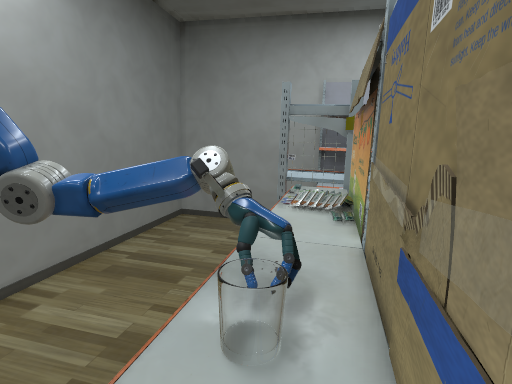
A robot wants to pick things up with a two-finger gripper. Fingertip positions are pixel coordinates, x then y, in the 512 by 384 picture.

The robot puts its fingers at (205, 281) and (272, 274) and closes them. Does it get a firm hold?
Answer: No

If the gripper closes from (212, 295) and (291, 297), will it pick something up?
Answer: Yes

